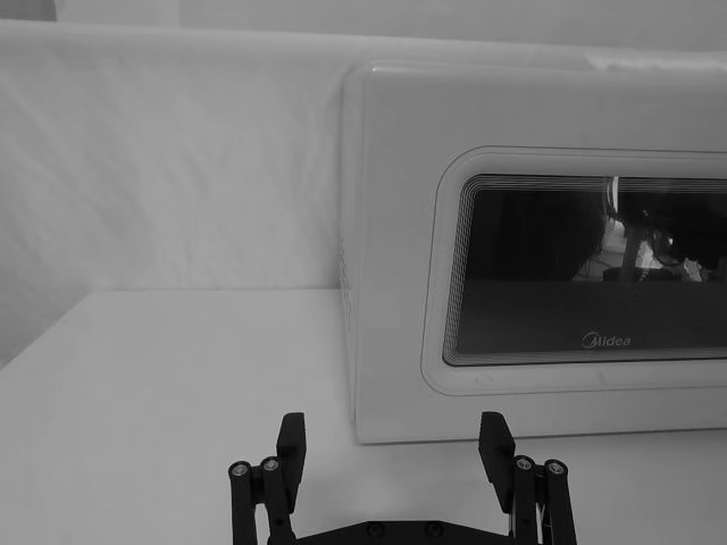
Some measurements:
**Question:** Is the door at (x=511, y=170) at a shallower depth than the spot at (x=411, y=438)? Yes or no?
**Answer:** yes

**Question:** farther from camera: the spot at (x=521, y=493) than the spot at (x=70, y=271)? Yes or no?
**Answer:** no

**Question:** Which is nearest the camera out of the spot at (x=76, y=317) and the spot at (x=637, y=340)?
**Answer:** the spot at (x=637, y=340)

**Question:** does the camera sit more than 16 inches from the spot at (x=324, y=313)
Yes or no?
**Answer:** yes

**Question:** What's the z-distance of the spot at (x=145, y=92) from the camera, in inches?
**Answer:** 18.3 inches

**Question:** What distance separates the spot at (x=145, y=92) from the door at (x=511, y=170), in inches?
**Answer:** 15.9 inches

